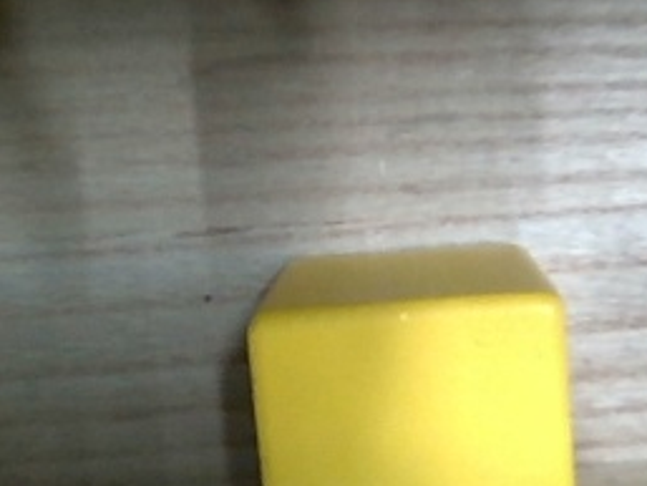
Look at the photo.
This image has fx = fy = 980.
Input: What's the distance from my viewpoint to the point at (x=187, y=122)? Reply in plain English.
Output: The point at (x=187, y=122) lies at roughly 19.6 cm from the camera.
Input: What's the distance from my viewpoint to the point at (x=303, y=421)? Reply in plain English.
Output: The point at (x=303, y=421) lies at roughly 15.7 cm from the camera.
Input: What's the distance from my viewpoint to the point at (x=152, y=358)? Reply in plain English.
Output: The point at (x=152, y=358) lies at roughly 20.4 cm from the camera.
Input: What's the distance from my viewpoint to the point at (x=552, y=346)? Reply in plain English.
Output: The point at (x=552, y=346) lies at roughly 15.2 cm from the camera.
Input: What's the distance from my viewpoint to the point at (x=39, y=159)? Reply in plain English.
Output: The point at (x=39, y=159) lies at roughly 20.0 cm from the camera.
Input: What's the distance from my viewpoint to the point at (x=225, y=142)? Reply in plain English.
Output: The point at (x=225, y=142) lies at roughly 19.6 cm from the camera.
